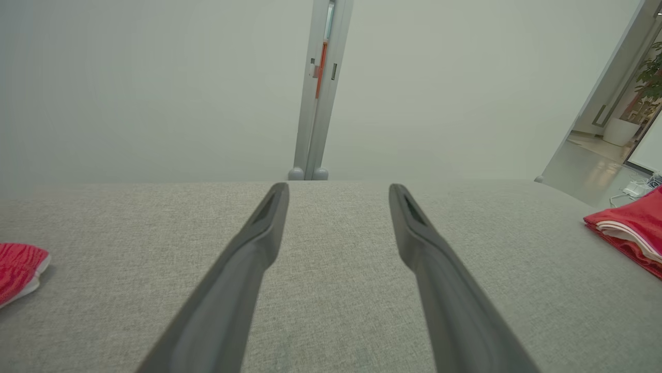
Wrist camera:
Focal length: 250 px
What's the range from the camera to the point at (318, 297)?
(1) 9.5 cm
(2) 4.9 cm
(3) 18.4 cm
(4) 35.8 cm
3
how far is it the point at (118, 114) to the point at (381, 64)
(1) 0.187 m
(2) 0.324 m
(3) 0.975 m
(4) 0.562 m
4
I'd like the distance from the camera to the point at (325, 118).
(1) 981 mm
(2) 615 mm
2
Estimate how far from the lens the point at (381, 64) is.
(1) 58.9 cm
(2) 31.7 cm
1
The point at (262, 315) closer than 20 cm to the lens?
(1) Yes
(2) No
1
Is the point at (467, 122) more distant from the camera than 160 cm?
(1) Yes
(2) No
2
